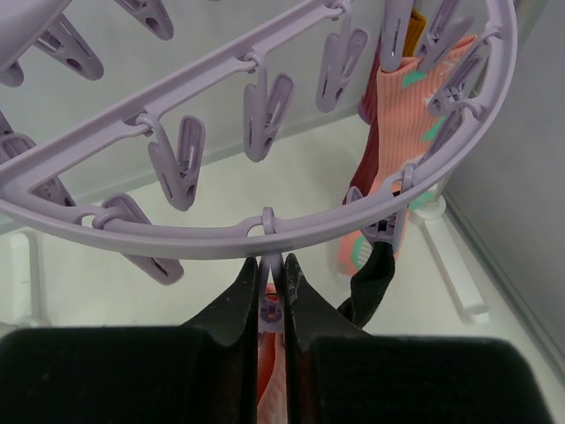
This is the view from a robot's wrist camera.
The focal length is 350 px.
**Question:** Which of point [401, 282] and point [224, 125] is at the greater distance from the camera?
**Answer:** point [224, 125]

**Question:** State how much farther from the camera point [334, 276] is than point [291, 19]. Measure in cm.
**Answer:** 38.3

**Question:** Depth to point [360, 219], please. Measure in cm.
**Answer:** 12.6

**Question:** Has point [564, 155] got more than 94 centimeters of space between it and the camera? Answer yes or no.
**Answer:** no

**Question:** What is the distance between the camera and point [205, 161]? Measure in cm.
**Answer:** 65.4

